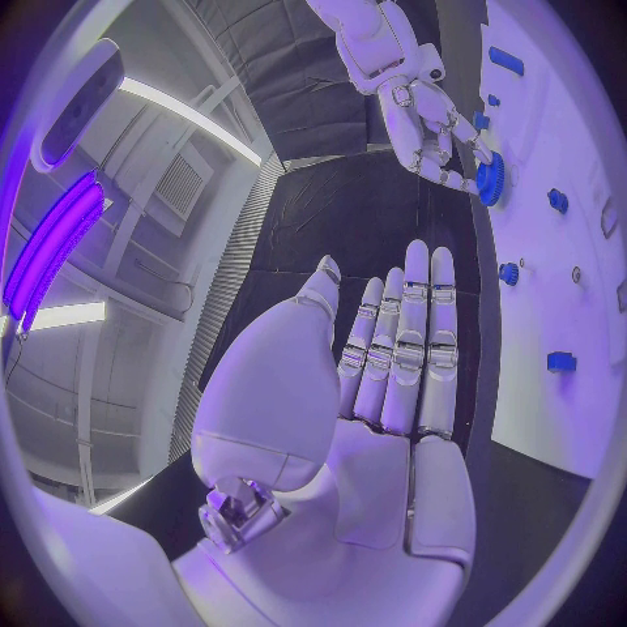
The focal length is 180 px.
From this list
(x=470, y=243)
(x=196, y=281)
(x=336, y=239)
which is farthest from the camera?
(x=196, y=281)

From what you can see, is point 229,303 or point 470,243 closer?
point 470,243

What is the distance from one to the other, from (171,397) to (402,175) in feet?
7.387

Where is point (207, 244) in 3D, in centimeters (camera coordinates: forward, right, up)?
(163.3, -118.5, 62.7)

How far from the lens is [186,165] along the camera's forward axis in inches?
54.46

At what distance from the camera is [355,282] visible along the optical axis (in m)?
0.802

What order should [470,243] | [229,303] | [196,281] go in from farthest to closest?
1. [196,281]
2. [229,303]
3. [470,243]

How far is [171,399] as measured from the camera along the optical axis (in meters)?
1.234

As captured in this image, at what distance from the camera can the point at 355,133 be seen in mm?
924

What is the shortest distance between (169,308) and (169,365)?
484mm

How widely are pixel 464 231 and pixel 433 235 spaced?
158 millimetres

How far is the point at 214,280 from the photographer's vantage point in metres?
1.462

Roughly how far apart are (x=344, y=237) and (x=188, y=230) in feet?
6.038

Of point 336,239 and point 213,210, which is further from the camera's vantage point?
point 213,210

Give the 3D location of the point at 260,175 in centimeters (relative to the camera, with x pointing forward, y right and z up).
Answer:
(167.2, -62.4, 126.6)

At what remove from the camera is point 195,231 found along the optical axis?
166.9cm

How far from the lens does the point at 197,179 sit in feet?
5.118

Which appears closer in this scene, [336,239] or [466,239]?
[466,239]

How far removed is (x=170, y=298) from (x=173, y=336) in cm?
37.8

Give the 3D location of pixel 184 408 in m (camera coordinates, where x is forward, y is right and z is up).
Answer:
(1.159, -1.104, -0.612)

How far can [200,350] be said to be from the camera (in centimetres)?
125.9

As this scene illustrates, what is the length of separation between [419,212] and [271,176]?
1458mm

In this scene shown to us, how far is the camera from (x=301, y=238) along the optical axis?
104.1 cm
